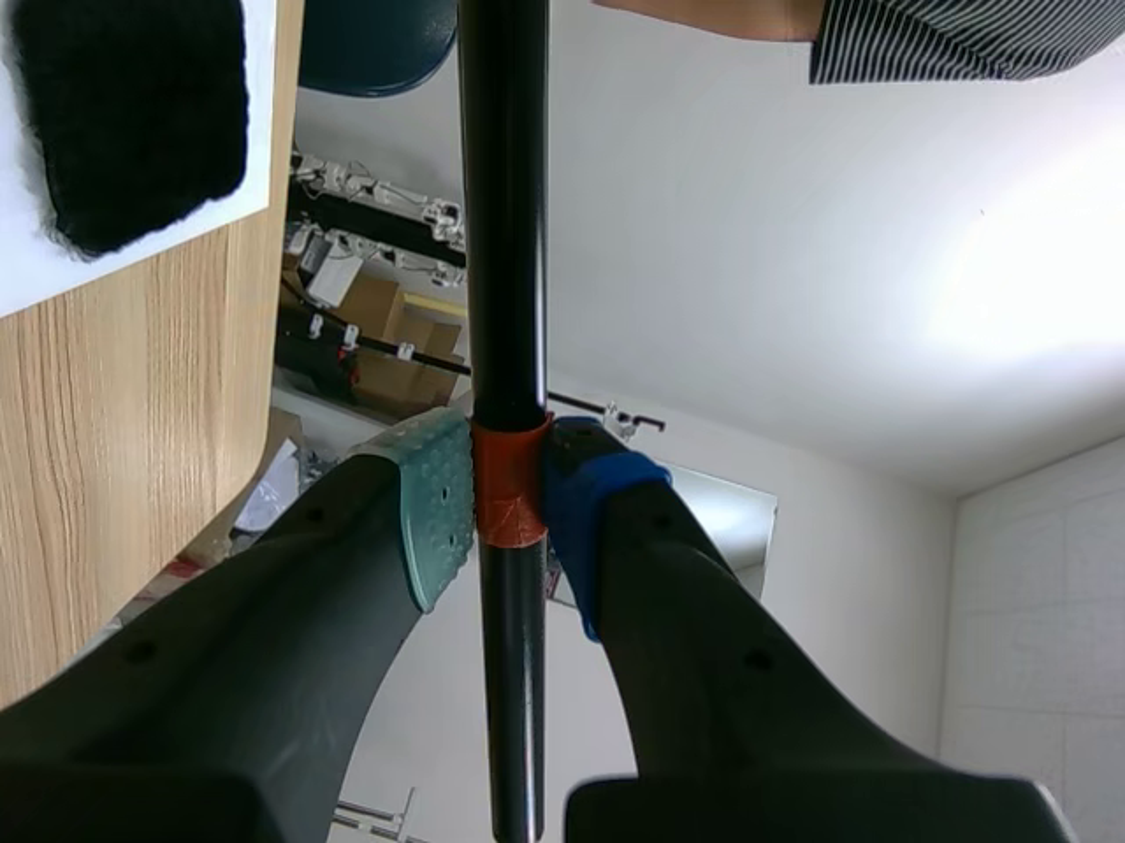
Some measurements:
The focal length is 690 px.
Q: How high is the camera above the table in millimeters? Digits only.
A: 246
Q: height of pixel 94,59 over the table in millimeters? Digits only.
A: 91
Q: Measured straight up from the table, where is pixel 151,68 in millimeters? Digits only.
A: 92
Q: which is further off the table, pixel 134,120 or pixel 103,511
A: pixel 134,120
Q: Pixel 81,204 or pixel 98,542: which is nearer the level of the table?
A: pixel 98,542
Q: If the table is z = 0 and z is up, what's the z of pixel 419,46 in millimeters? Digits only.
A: 47
